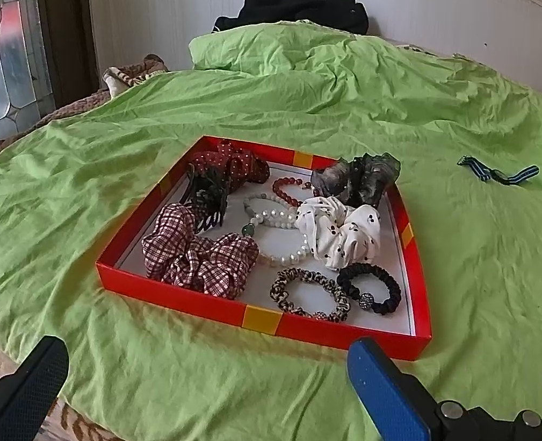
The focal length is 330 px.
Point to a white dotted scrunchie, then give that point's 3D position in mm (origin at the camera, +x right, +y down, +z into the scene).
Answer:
(341, 228), at (64, 6, 296)

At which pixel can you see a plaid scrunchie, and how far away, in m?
(199, 257), 0.244 m

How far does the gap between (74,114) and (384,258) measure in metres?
0.663

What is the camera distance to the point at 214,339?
0.211 metres

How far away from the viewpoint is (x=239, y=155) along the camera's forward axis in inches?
14.70

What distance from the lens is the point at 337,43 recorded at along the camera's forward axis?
0.694 metres

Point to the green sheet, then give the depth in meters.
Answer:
[158, 400], 0.179 meters

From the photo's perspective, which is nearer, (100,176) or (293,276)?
(293,276)

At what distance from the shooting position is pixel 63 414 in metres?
0.187

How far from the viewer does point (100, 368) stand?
187 mm

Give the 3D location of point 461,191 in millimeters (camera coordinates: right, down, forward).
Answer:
(310, -50, 468)

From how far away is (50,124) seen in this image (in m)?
0.469

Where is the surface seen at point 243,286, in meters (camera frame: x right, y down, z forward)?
(-0.020, 0.051, 0.248)

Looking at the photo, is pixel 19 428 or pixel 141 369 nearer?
pixel 19 428

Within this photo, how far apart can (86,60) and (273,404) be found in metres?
1.286

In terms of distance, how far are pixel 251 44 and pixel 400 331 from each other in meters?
0.698

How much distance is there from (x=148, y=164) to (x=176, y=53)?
84.6 centimetres

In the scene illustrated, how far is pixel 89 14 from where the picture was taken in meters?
0.910

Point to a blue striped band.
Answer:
(497, 175)

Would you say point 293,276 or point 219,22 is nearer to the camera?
point 293,276

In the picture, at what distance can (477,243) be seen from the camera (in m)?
0.362

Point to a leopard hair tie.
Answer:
(309, 295)

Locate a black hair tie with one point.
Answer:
(370, 290)
